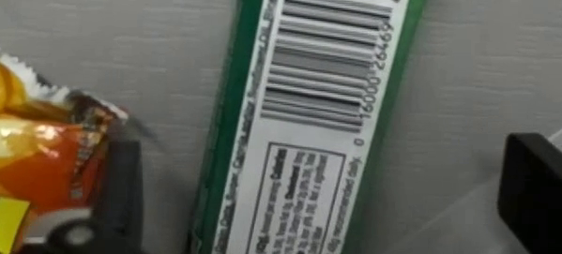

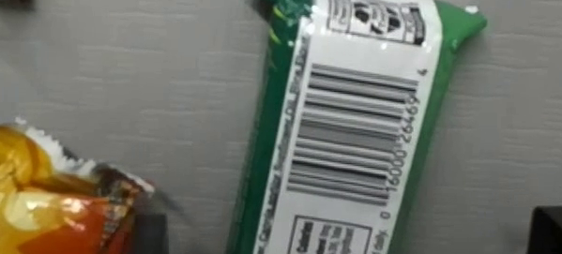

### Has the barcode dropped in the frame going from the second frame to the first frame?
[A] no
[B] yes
A

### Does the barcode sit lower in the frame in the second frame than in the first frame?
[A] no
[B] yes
B

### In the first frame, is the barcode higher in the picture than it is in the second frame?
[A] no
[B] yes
B

